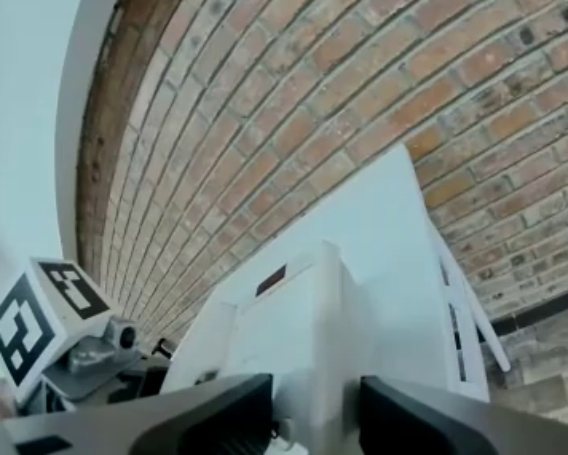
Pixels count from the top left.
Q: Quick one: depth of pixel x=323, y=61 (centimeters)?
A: approx. 40.3 centimeters
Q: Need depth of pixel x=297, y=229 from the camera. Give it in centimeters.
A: approx. 56.3 centimeters
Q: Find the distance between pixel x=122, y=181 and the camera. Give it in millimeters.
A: approx. 770 millimeters
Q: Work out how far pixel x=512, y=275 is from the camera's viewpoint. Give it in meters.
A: approx. 0.467 meters
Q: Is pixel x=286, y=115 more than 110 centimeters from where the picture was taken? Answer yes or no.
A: no
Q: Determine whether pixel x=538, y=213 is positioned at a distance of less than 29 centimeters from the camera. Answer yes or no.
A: no
